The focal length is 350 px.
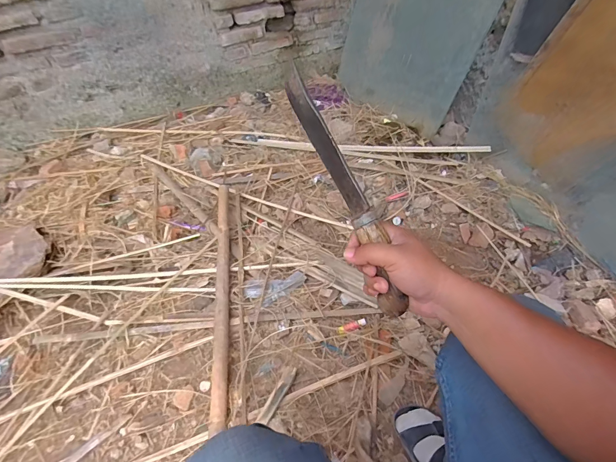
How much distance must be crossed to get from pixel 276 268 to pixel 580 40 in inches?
41.10

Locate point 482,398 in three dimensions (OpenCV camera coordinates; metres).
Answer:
(0.215, 0.206, 0.409)

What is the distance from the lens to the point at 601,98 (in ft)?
2.867

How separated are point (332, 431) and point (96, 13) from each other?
152.6cm

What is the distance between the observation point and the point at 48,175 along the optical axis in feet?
4.402

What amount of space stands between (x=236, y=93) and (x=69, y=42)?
62.1 cm

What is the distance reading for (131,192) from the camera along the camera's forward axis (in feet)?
4.075

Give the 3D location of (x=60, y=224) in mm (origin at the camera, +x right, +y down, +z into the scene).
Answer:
(-760, -22, 1146)

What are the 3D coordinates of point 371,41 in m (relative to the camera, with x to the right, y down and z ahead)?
(0.273, -0.801, 1.443)

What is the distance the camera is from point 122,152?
139.7 centimetres

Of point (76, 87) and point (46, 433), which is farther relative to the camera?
point (76, 87)

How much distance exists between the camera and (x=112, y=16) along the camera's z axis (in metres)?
1.300

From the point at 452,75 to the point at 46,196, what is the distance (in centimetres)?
146.7

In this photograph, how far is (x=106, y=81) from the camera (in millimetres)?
1436

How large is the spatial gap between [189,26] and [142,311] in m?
1.097

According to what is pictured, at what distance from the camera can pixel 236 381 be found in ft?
2.663

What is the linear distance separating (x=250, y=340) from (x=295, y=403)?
7.66 inches

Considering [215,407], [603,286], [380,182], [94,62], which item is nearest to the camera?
[215,407]

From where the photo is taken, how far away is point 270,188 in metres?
1.261

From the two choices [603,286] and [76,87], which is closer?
[603,286]

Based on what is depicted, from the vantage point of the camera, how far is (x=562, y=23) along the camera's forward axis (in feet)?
2.967

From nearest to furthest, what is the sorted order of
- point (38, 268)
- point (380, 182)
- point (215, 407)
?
point (215, 407), point (38, 268), point (380, 182)

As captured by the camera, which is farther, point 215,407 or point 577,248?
point 577,248
